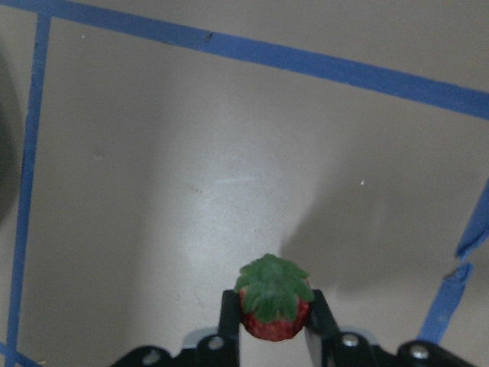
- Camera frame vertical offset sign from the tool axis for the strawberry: up
